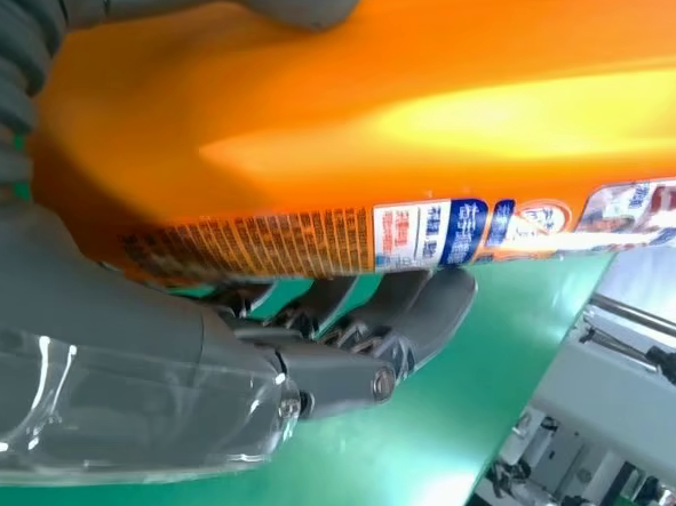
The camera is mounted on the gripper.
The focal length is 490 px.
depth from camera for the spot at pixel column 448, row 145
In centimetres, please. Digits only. 12.2
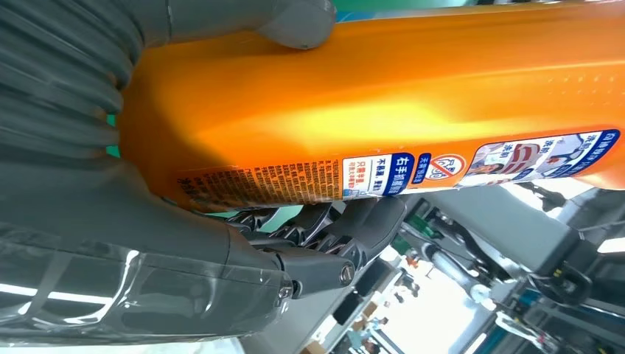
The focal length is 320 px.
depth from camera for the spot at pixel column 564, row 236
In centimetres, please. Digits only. 99.5
